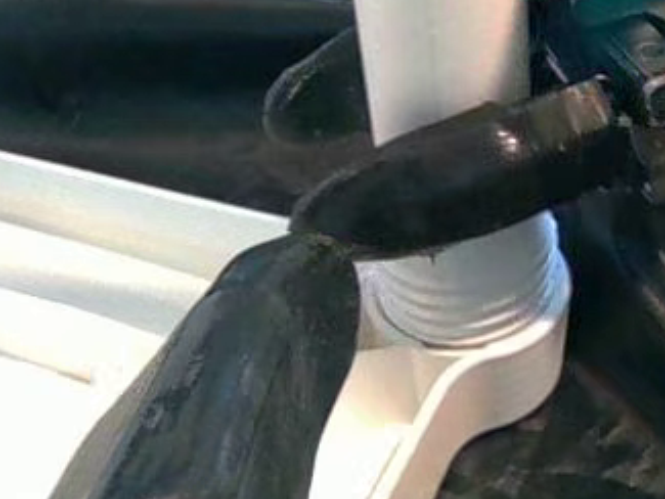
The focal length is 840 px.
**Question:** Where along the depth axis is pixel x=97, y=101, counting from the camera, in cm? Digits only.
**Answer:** 35.3

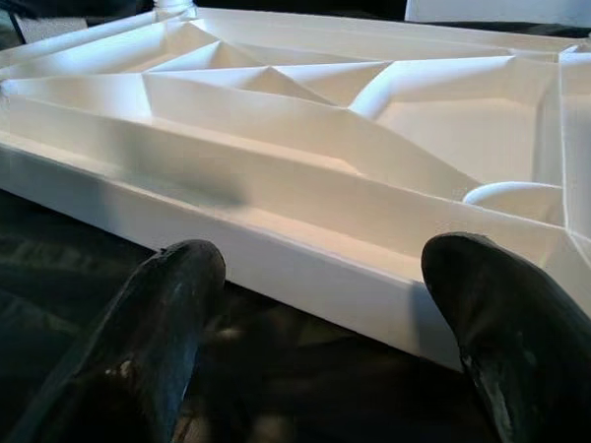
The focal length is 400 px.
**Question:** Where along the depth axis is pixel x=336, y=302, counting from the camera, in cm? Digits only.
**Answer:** 12.1

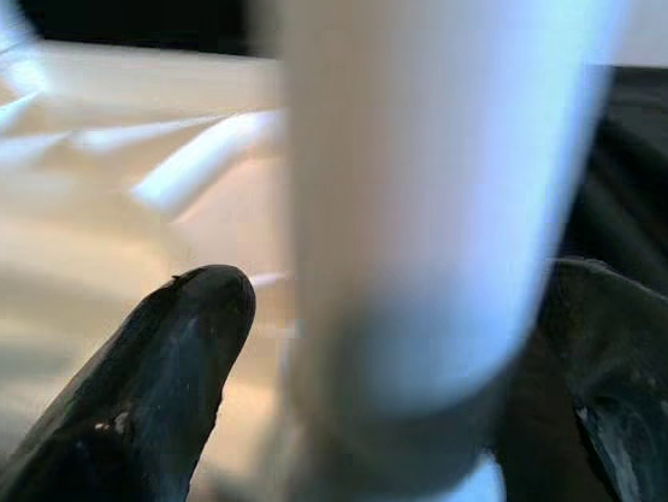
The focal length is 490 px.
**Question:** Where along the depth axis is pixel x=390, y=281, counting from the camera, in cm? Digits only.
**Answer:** 6.7

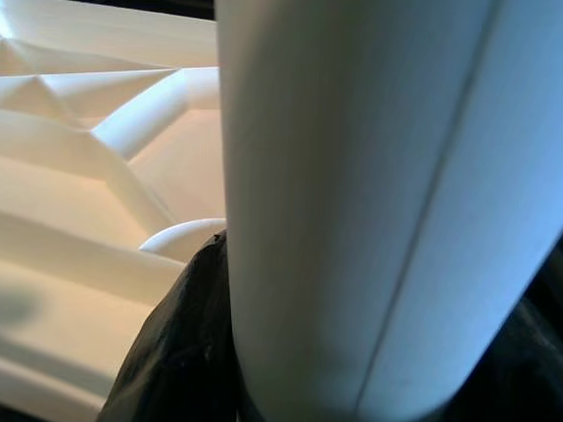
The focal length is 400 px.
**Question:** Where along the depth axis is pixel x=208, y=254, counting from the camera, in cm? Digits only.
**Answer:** 7.2

